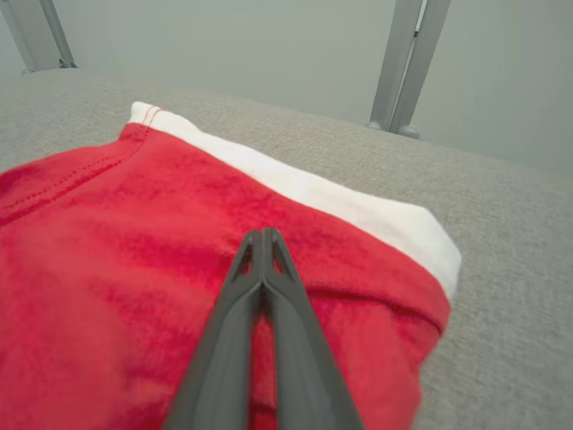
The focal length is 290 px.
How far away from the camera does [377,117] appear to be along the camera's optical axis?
1.891 ft

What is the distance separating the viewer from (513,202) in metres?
0.192

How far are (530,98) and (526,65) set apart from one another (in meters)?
0.050

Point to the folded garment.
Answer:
(108, 250)

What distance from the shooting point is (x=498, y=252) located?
15.5 centimetres

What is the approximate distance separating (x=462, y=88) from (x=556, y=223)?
1.314ft

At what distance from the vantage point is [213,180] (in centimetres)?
11.8

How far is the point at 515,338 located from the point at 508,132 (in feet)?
1.650

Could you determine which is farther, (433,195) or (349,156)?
(349,156)

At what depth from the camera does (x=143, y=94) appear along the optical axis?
1.000 feet

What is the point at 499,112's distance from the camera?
49.4cm

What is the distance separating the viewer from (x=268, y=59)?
59.8cm

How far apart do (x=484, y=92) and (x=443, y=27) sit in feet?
0.391

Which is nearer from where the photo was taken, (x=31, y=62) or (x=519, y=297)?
(x=519, y=297)

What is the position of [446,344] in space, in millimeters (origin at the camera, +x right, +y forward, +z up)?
(58, 115, -48)

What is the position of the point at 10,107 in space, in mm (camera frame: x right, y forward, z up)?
(-297, 276, 117)

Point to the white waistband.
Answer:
(323, 196)

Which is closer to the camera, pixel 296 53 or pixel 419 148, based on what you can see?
pixel 419 148

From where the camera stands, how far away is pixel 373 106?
56.8cm
